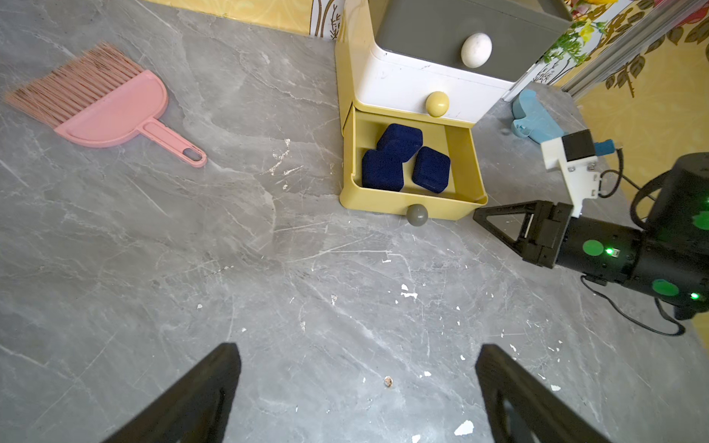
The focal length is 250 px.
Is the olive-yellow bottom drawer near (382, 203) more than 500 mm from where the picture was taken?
No.

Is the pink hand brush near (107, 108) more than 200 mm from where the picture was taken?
Yes.

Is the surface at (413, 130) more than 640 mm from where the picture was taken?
No.

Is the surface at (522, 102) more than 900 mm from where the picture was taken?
No.

